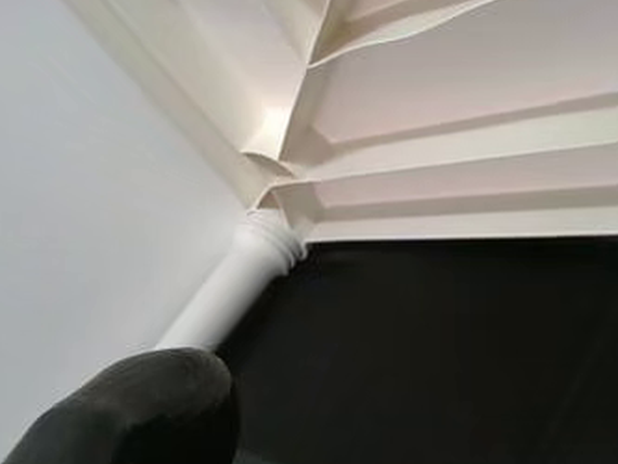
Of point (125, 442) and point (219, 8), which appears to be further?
point (219, 8)

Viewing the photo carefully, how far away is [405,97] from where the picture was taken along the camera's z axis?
37.8cm

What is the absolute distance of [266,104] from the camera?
463mm

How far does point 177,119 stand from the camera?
53.0cm

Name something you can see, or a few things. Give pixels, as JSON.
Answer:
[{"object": "ribbed underside", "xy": [565, 36]}]

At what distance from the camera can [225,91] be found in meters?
0.482

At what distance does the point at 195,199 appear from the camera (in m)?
0.568

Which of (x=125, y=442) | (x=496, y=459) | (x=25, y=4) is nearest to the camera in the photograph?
(x=125, y=442)

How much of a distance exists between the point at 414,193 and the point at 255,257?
0.607ft

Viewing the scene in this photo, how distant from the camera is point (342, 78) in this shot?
15.57 inches

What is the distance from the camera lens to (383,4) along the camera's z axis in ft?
1.115

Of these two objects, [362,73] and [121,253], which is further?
[121,253]

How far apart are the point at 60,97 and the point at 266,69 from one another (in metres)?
0.156

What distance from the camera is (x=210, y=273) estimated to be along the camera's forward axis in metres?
0.583

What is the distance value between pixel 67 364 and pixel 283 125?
221mm

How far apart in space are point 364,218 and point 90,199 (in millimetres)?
185

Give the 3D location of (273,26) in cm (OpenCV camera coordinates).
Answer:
(-1.7, -10.3, 40.0)

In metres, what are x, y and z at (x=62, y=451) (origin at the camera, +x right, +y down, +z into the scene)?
(-0.022, 0.020, 0.068)
